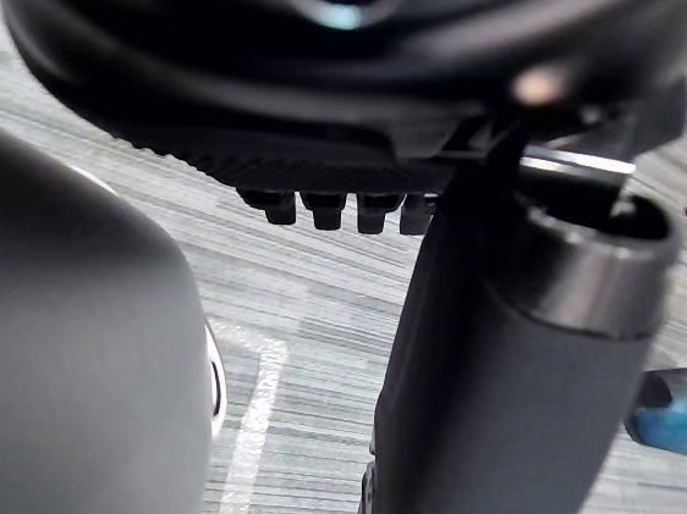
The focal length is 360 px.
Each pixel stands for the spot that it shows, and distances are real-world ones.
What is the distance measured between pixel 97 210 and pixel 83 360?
2.10 inches

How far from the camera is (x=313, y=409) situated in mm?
572

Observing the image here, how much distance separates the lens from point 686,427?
675 millimetres

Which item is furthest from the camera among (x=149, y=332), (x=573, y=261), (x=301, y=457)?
(x=301, y=457)

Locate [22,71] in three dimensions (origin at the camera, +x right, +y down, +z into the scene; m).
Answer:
(-0.434, -0.251, 0.518)

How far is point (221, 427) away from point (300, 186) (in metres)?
0.549

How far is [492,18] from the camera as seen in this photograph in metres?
0.038

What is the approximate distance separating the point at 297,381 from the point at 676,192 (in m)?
1.190

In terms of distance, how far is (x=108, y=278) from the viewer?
0.387 ft

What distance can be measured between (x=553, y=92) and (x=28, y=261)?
121 millimetres

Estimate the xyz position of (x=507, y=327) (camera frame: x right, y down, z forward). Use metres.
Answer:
(0.018, 0.008, 0.039)

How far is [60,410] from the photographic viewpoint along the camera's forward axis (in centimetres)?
9.5

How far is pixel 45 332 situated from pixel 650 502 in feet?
3.911

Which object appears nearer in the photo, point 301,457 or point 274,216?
point 274,216

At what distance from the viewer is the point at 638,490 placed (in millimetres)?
778

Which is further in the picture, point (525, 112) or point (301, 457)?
point (301, 457)

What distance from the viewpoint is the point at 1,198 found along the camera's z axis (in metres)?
0.101

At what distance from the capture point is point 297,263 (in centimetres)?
60.4

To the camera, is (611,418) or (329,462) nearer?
(611,418)

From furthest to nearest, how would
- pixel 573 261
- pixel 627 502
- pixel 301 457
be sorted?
pixel 627 502 → pixel 301 457 → pixel 573 261

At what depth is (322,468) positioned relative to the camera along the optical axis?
0.560m

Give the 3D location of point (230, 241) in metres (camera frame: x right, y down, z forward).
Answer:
(-0.173, -0.024, 0.571)

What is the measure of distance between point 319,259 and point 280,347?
158 mm
